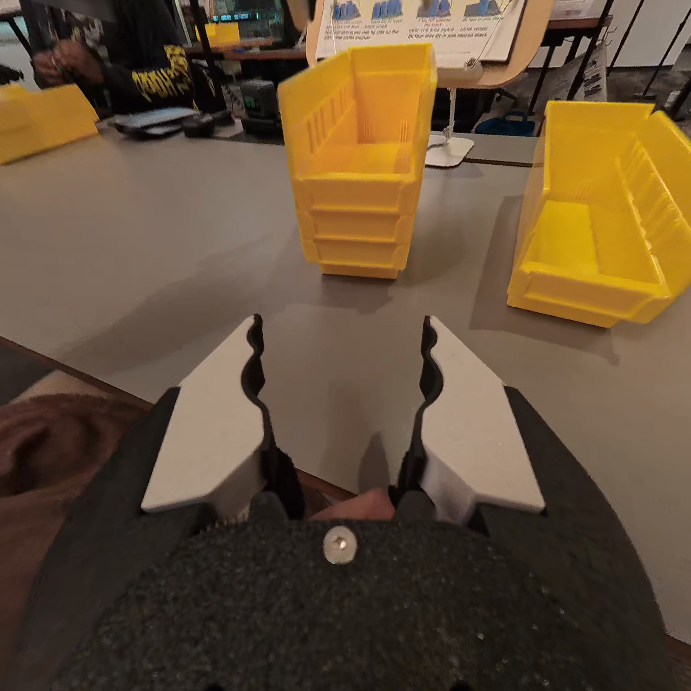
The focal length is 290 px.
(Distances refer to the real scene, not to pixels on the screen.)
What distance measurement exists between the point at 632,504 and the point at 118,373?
359mm

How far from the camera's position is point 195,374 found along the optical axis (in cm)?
9.4

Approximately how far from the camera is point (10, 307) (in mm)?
299

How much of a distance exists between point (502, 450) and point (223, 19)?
446.5 cm

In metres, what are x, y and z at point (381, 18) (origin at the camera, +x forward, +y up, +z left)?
(0.417, 0.471, -0.052)

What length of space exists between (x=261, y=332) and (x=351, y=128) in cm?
40.1

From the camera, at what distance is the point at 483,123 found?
2.062m

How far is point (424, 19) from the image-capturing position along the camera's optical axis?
40.0cm

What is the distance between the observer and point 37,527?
169 millimetres

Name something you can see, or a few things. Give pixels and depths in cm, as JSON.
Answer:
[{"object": "table", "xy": [149, 224], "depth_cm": 40.9}, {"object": "stand", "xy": [411, 30], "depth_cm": 40.8}, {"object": "single yellow bin", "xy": [583, 295], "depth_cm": 21.8}]

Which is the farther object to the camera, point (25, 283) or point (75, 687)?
point (25, 283)

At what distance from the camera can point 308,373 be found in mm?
229

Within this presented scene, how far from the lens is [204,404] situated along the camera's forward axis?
0.083 metres

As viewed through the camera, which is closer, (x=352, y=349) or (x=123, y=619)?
(x=123, y=619)

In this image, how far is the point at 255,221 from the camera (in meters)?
0.401

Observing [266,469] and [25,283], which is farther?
[25,283]

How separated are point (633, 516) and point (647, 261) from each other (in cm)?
19.0

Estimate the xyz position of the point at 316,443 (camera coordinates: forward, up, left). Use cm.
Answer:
(19.2, -6.5, 1.9)
